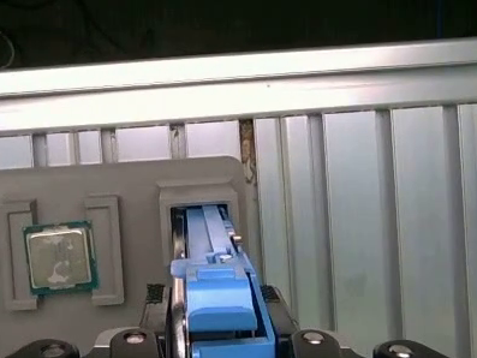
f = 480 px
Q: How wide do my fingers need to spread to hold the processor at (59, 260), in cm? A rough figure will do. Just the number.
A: 4
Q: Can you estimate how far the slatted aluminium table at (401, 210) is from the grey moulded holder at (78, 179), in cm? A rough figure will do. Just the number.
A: 19
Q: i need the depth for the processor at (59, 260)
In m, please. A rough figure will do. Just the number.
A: 0.25
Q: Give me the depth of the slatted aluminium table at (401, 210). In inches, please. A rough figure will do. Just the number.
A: 11
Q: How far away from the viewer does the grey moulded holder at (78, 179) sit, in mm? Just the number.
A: 267
